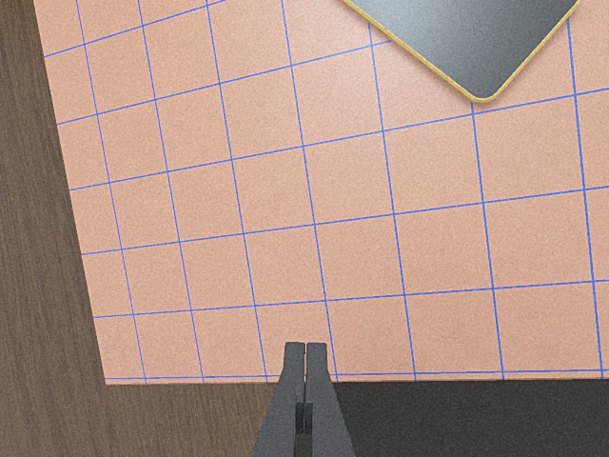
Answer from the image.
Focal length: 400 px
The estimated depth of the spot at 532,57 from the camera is 22.3cm.
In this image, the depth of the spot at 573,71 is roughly 21.9cm.
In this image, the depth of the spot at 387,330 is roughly 26.3cm.
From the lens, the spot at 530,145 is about 22.8cm away.
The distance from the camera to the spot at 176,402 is 128.1cm.
